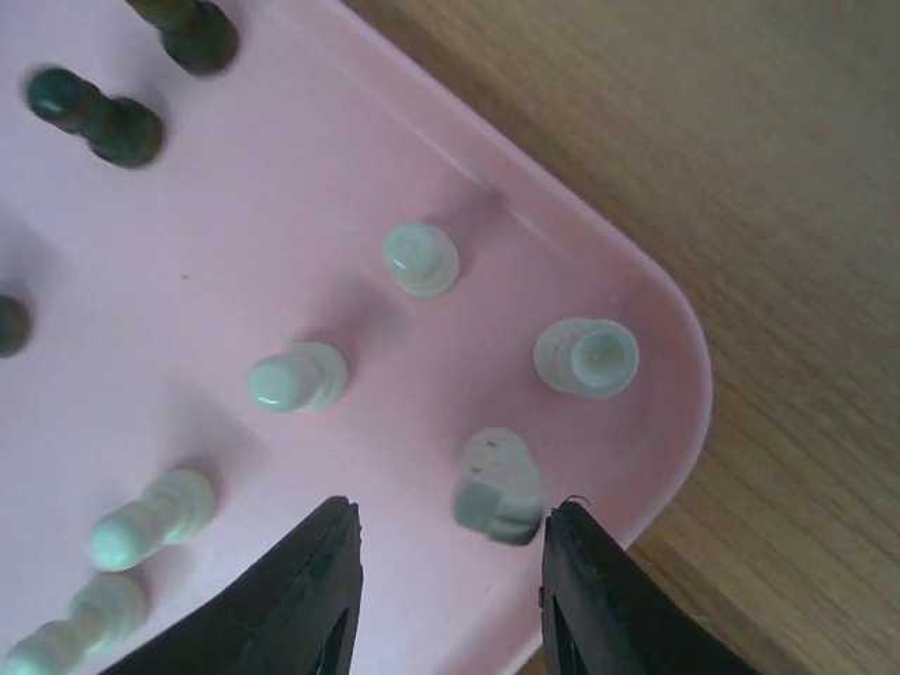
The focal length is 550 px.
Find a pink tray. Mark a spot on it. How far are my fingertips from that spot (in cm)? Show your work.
Where the fingertips would meet: pixel (456, 531), depth ~ 9.5 cm
Pink tray: pixel (173, 273), depth ~ 12.9 cm
Forward = object depth - fingertip depth = 12.9 - 9.5 = 3.4 cm
Right of the fingertips ~ -6.6 cm
Down from the fingertips ~ -4.9 cm
Straight-line distance = sqrt(forward**2 + right**2 + down**2) = sqrt(3.4**2 + (-6.6)**2 + (-4.9)**2) = 8.9 cm
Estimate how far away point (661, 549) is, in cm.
12.6
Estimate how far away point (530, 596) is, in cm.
12.3
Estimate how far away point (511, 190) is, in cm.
12.2
